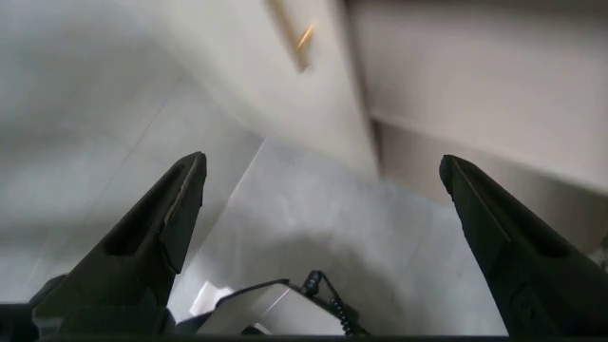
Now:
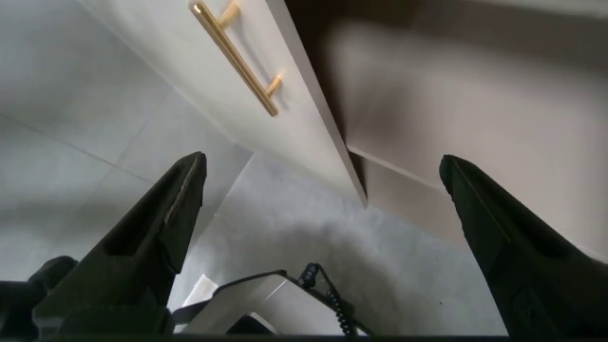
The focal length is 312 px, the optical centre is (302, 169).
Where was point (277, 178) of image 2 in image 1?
[289, 163]
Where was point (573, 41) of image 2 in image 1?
out of view
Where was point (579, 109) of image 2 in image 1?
out of view
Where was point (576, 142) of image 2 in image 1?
out of view
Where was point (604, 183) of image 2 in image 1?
out of view
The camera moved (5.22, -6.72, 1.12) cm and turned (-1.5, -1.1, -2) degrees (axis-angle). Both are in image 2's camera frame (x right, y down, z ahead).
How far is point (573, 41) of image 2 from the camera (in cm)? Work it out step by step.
In image 1: out of view, so can't triangulate
Depth by eye ≈ 38.7 cm
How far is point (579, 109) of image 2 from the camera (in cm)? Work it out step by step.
In image 1: out of view, so can't triangulate
Depth by eye ≈ 36.2 cm
